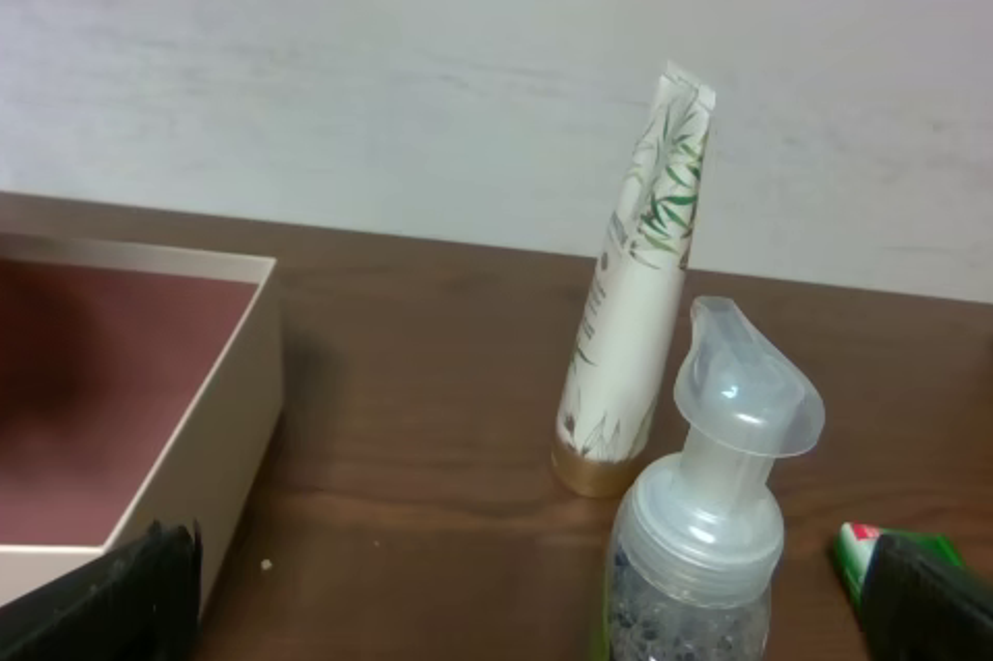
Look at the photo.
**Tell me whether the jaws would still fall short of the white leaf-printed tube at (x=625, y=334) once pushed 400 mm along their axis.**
no

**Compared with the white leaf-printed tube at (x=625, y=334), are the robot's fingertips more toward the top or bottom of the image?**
bottom

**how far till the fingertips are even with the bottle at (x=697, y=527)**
60 mm

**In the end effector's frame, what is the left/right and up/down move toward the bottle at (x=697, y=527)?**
41 mm right and 40 mm down

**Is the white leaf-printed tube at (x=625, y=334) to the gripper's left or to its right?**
right

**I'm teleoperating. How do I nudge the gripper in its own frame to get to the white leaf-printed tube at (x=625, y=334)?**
42 mm right, 53 mm down and 205 mm forward

